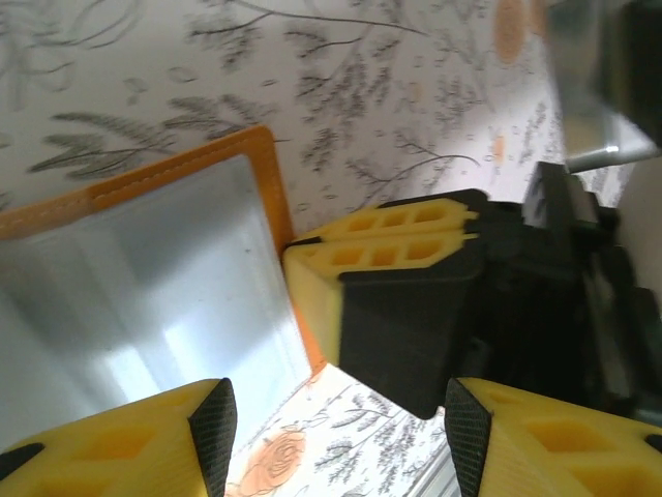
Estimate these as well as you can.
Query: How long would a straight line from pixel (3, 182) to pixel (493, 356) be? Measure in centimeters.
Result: 12.9 cm
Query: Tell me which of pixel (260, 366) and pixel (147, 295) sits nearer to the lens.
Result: pixel (147, 295)
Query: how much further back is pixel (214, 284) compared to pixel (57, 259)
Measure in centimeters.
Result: 2.9 cm
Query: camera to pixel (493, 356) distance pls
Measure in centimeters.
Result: 11.1 cm
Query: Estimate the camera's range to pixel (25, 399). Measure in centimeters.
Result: 9.7 cm
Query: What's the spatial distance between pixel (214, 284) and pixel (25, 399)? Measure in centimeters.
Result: 5.4 cm
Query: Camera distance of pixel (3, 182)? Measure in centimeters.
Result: 9.1 cm
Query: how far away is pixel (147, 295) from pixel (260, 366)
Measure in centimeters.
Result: 5.2 cm
